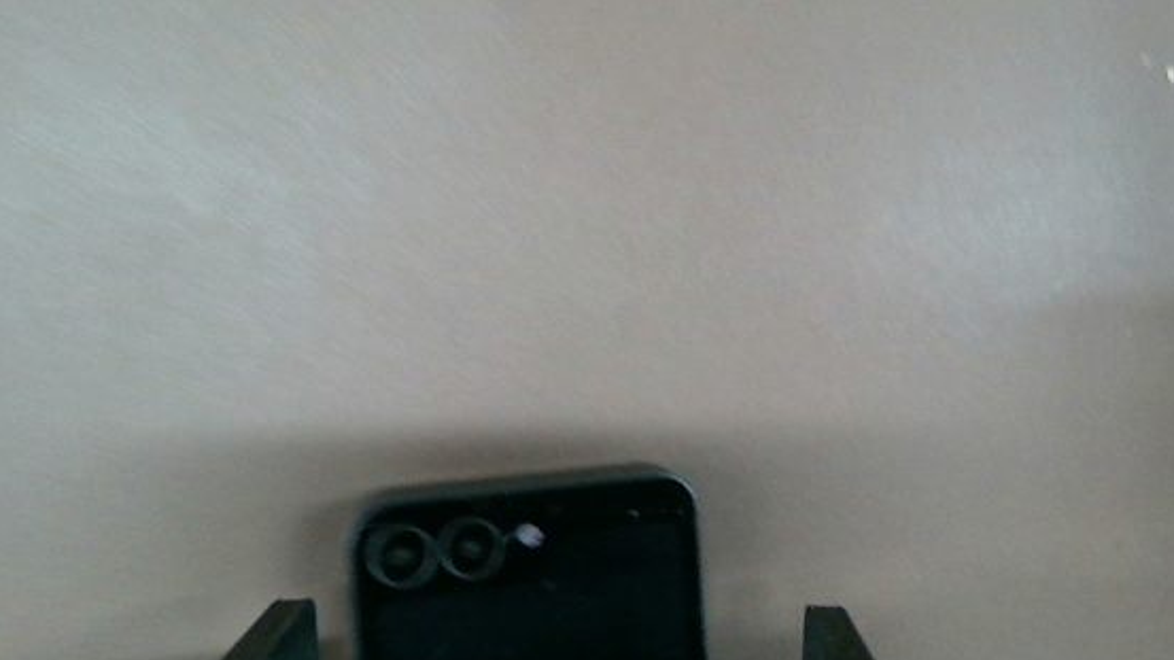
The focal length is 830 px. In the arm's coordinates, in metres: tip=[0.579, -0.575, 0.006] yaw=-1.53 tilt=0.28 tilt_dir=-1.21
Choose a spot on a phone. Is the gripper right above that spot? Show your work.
Phone: pixel (533, 652)
Spot straight below the gripper: (562, 623)
Gap right in the picture ≈ -0.008 m
Gap up in the picture ≈ -0.001 m
Picture right, in the arm's axes = (cos(yaw), sin(yaw)) = (cos(-1.53), sin(-1.53)) = (0.041, -0.999)
Picture up, in the arm's axes = (-sin(yaw), cos(yaw)) = (0.999, 0.041)
Move = gap right · picture right + gap up · picture up = -0.008 · (0.041, -0.999) + (-0.001) · (0.999, 0.041) = (-0.001, 0.008) m
New position = tip + move = (0.579, -0.575) + (-0.001, 0.008) = (0.578, -0.567) m
Length of the move = √((-0.001)² + 0.008²) = 0.008 m
Lined up (within 0.02 m)? 0.008 < 0.02, so yes
